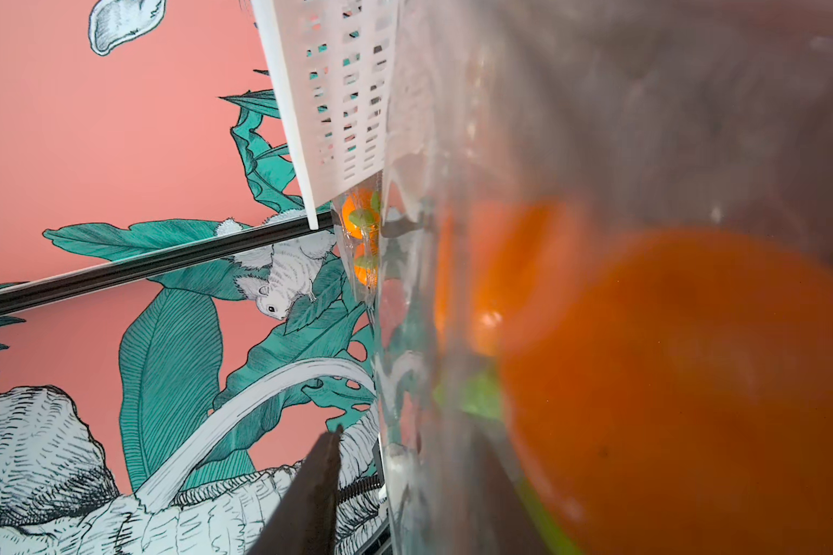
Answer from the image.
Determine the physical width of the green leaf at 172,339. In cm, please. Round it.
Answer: About 18 cm.
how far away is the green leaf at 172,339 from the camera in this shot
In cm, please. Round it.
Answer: About 74 cm.
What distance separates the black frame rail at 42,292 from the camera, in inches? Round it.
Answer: About 29 in.
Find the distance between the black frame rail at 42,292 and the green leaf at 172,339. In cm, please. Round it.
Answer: About 28 cm.
